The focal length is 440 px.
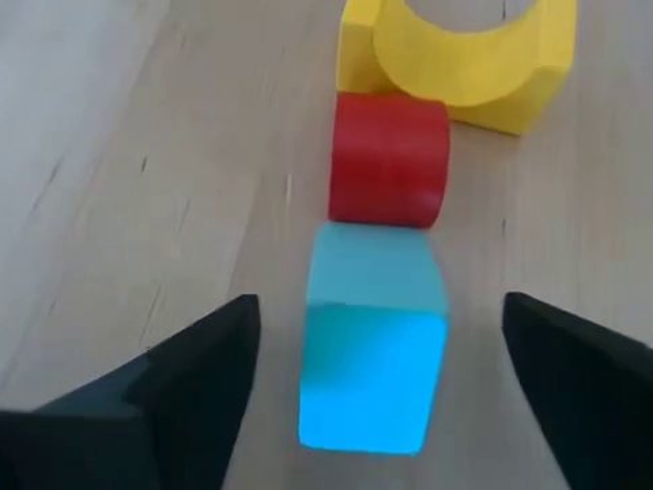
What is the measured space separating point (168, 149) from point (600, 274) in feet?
0.43

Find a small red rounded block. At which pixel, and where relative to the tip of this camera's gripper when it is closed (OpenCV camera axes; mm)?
(387, 159), offset (0, -38, -3)

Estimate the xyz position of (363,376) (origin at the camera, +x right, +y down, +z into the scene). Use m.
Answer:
(0.007, 0.025, 0.082)

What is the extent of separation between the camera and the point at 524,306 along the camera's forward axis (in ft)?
0.32

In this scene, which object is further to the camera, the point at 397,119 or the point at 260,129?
the point at 260,129

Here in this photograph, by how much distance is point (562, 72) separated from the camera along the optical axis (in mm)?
110

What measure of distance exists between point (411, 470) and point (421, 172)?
0.234ft

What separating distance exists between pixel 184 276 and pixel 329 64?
8.2 centimetres

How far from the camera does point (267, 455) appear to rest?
0.10 meters

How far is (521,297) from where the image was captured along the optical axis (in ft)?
0.33

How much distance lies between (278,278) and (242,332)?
2.9 cm

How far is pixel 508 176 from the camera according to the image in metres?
0.13

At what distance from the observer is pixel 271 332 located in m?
0.12

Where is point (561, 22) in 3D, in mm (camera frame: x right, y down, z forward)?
(63, -60, 114)

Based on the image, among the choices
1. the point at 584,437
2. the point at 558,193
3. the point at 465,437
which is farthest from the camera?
the point at 558,193

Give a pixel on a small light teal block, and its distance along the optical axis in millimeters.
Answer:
(370,357), 81 millimeters

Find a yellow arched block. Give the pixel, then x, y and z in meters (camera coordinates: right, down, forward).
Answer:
(461,55), at (0.041, -0.057, 0.130)

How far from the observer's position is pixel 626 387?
0.07 metres

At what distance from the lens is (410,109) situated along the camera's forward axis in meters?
0.11

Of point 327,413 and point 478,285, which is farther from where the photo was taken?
point 478,285
